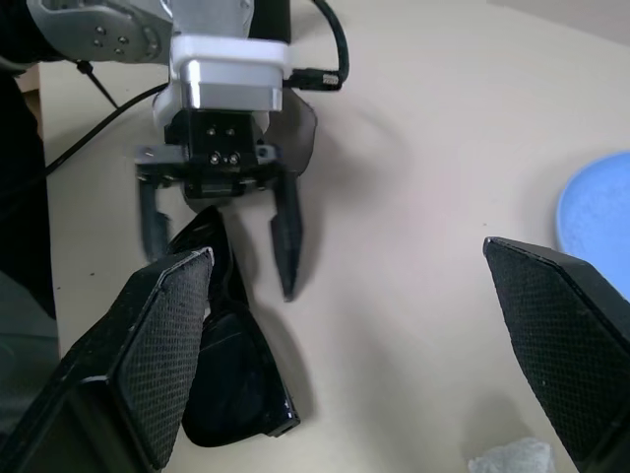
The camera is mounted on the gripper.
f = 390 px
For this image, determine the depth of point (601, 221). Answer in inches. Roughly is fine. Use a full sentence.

Point (601, 221) lies at roughly 9 inches from the camera.

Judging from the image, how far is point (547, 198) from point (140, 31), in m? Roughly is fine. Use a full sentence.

The distance from point (547, 198) to point (140, 31) is 0.28 metres.

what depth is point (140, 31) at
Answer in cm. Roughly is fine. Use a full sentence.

The depth of point (140, 31) is 22 centimetres.

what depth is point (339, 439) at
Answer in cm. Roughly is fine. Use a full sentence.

Relative to the camera, point (339, 439) sits at a depth of 17 centimetres.

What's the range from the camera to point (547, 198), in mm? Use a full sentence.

The camera is separated from point (547, 198) by 265 millimetres.

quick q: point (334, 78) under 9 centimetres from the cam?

no

